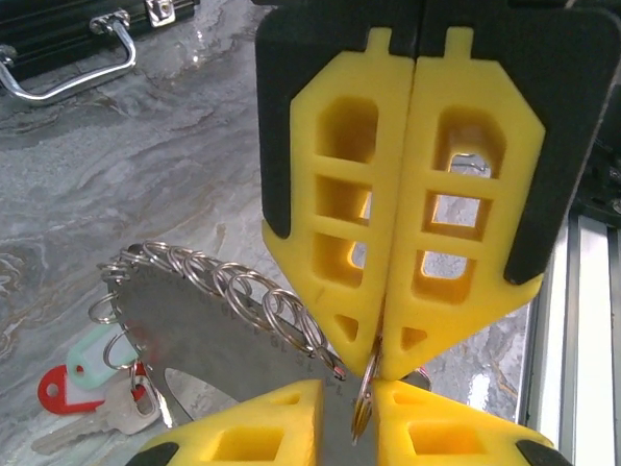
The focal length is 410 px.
In 3D, how far are the fingertips from the black case seen at (49, 33)? Tell me briefly. roughly 37.6 cm
